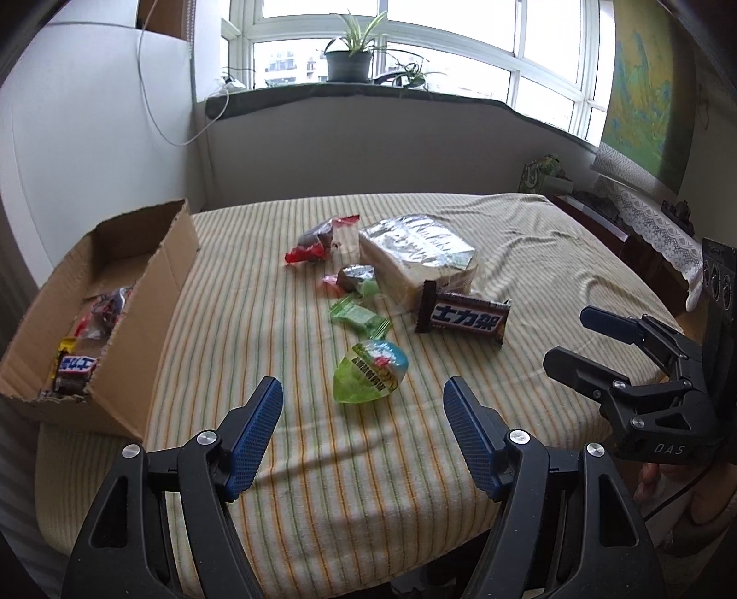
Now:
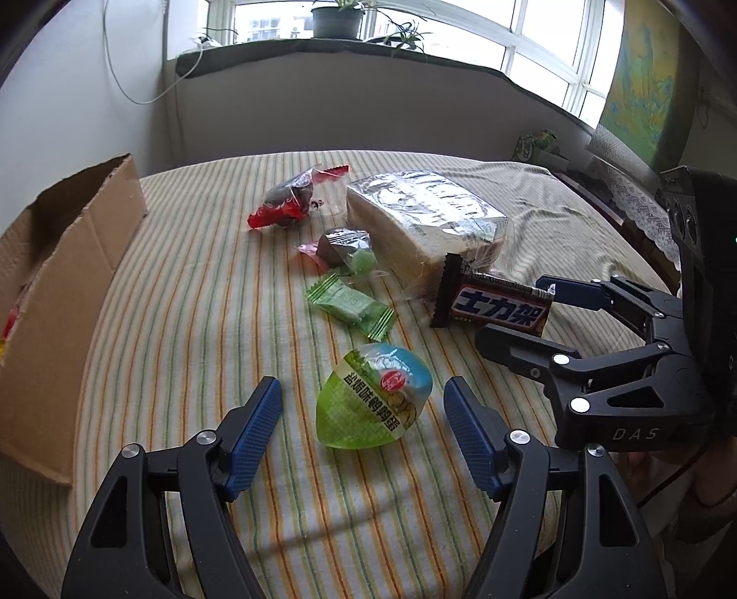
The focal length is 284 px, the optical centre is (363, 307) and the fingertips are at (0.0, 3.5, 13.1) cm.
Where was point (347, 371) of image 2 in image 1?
[353, 356]
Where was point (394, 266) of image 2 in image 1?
[391, 290]
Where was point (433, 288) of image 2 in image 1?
[417, 305]
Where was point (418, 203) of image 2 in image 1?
[408, 244]
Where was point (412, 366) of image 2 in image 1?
[396, 352]
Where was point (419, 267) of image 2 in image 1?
[405, 290]
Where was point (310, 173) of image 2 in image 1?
[330, 222]
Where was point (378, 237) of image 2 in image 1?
[381, 270]
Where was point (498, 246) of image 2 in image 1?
[470, 272]
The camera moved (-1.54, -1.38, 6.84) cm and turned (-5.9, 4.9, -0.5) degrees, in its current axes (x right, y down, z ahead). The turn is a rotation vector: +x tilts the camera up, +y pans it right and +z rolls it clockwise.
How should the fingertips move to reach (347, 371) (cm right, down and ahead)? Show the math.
Match in image 1: (353, 356)
Lens distortion: small
Corrected for the turn = (353, 356) rotated by (5.9, -4.9, 0.5) degrees = (329, 326)
Parallax in y = 326 - 371 = -45 px
Pixels from centre = 326 - 307 = 19 px
Depth = (focal length * move down - pixels from centre * move ahead) / parallax = (284 * (-1.38) - 19 * 6.84) / (-45) = (-391.92 - 129.96) / (-45) = -521.88 / (-45) = 11.6 cm
Right of the camera = (x - centre x) * depth / focal length = (347 - 363) * 11.6 / 284 = -0.7 cm
Down from the camera = (y - centre y) * depth / focal length = (371 - 307) * 11.6 / 284 = 2.6 cm
From the fingertips = (right, down, depth) - fingertips = (-0.7, 2.6, 11.6) - (0.0, 3.5, 13.1) = (-0.7, -0.9, -1.5) cm
Would closing now pinch that exact spot? maybe
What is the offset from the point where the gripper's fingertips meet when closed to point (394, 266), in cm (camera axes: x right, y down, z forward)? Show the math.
Match in image 1: (391, 290)
Lens distortion: small
Corrected for the turn = (391, 290) rotated by (5.9, -4.9, 0.5) degrees = (367, 261)
Parallax in x = 367 - 394 = -27 px
Pixels from centre = 367 - 363 = 4 px
Depth = (focal length * move right - pixels from centre * move ahead) / parallax = (284 * (-1.54) - 4 * 6.84) / (-27) = (-437.36 - 27.36) / (-27) = -464.72 / (-27) = 17.2 cm
Right of the camera = (x - centre x) * depth / focal length = (394 - 363) * 17.2 / 284 = 1.9 cm
Down from the camera = (y - centre y) * depth / focal length = (266 - 307) * 17.2 / 284 = -2.5 cm
From the fingertips = (right, down, depth) - fingertips = (1.9, -2.5, 17.2) - (0.0, 3.5, 13.1) = (1.9, -6.0, 4.1) cm
Would closing now pinch that exact spot? no
